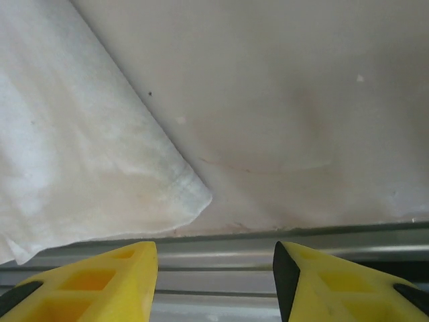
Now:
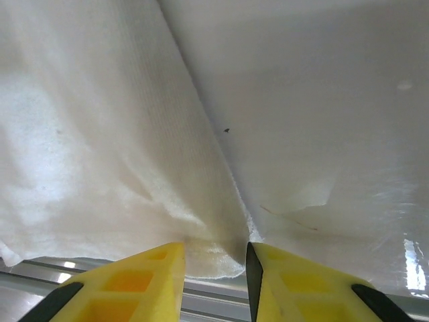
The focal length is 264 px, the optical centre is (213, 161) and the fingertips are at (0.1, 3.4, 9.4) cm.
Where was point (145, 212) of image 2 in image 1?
[110, 180]
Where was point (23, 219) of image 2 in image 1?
[22, 211]
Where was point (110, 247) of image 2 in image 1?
[93, 223]
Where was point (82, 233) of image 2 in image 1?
[70, 215]
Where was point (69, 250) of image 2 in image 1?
[64, 235]
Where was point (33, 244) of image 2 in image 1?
[34, 236]
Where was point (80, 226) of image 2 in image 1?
[64, 209]
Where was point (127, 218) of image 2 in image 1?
[99, 189]
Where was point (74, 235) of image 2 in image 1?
[64, 218]
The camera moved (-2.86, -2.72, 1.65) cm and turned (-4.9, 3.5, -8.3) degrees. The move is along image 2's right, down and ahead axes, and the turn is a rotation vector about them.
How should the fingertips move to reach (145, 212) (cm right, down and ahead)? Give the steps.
Same point in image 1: (110, 180)
Lens distortion: small
Corrected for the turn = (110, 180) rotated by (4.9, -3.5, 8.3) degrees = (91, 141)
Parallax in y = 141 − 212 = -71 px
Pixels from centre = 141 − 161 = -20 px
Depth = (focal length × move down − pixels from centre × move ahead) / parallax = (264 × (-2.72) − (-20) × 1.65) / (-71) = (-718.08 − (-33)) / (-71) = -685.08 / (-71) = 9.6 cm
Right of the camera = (x − centre x) × depth / focal length = (145 − 213) × 9.6 / 264 = -2.5 cm
Down from the camera = (y − centre y) × depth / focal length = (212 − 161) × 9.6 / 264 = 1.9 cm
From the fingertips = (right, down, depth) − fingertips = (-2.5, 1.9, 9.6) − (0.1, 3.4, 9.4) = (-2.6, -1.5, 0.2) cm
Would the fingertips close on that exact spot? maybe
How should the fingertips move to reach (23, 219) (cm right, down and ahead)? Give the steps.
Same point in image 1: (22, 211)
Lens distortion: small
Corrected for the turn = (22, 211) rotated by (4.9, -3.5, 8.3) degrees = (-6, 160)
Parallax in y = 160 − 219 = -59 px
Pixels from centre = 160 − 161 = -1 px
Depth = (focal length × move down − pixels from centre × move ahead) / parallax = (264 × (-2.72) − (-1) × 1.65) / (-59) = (-718.08 − (-1.65)) / (-59) = -716.43 / (-59) = 12.1 cm
Right of the camera = (x − centre x) × depth / focal length = (23 − 213) × 12.1 / 264 = -8.7 cm
Down from the camera = (y − centre y) × depth / focal length = (219 − 161) × 12.1 / 264 = 2.7 cm
From the fingertips = (right, down, depth) − fingertips = (-8.7, 2.7, 12.1) − (0.1, 3.4, 9.4) = (-8.8, -0.7, 2.7) cm
Would the fingertips close on that exact spot? no
